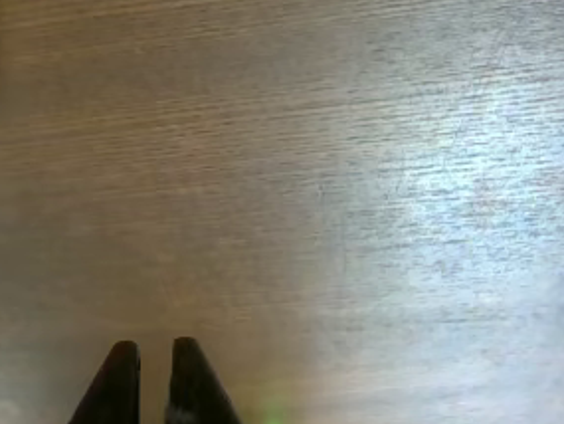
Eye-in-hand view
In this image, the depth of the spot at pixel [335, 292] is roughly 30.0 cm.
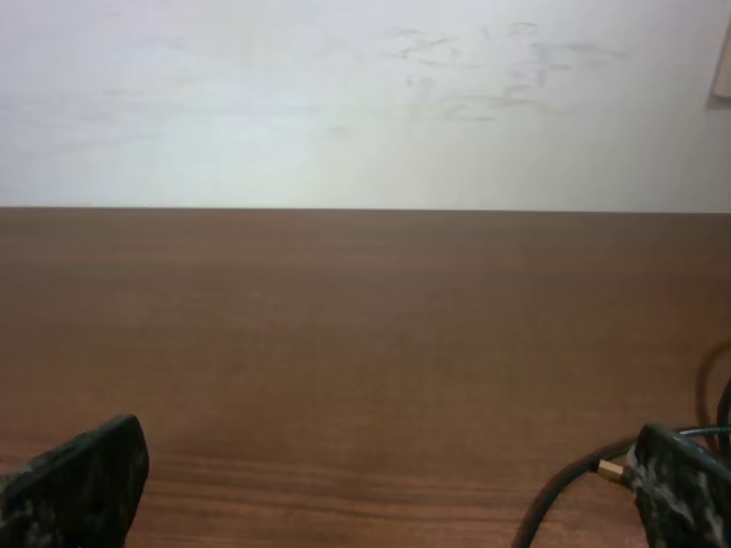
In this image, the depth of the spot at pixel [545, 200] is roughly 61.1 cm.
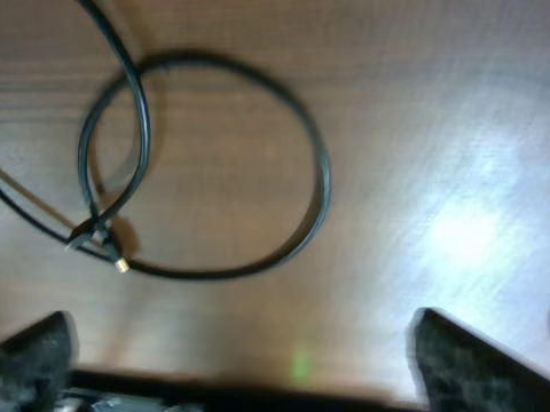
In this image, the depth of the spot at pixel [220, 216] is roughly 24.3 cm.
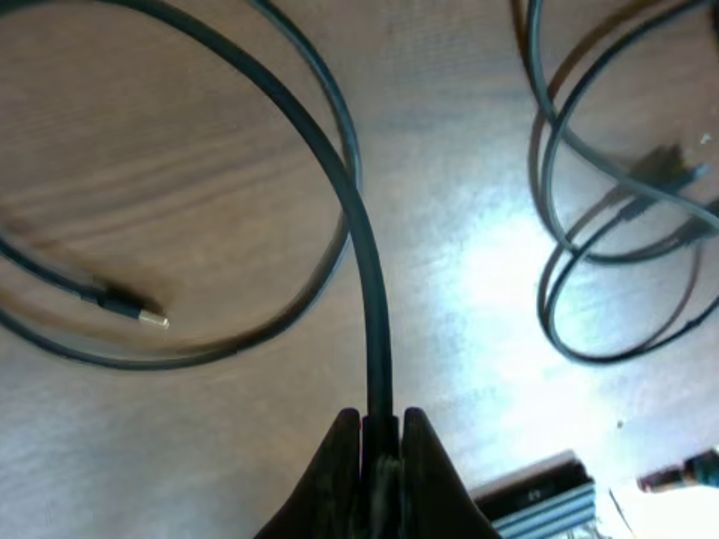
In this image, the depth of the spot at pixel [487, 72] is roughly 23.1 cm.
